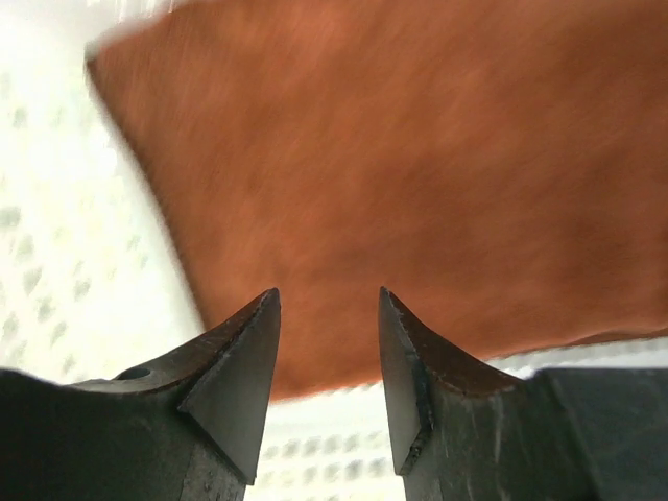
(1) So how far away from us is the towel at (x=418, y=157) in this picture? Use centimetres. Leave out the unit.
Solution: 17.2
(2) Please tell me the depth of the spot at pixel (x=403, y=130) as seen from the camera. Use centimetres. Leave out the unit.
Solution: 16.9
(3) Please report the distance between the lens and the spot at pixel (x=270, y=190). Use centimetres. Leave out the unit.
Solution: 18.1
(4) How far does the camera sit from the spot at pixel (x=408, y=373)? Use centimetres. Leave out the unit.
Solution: 8.1
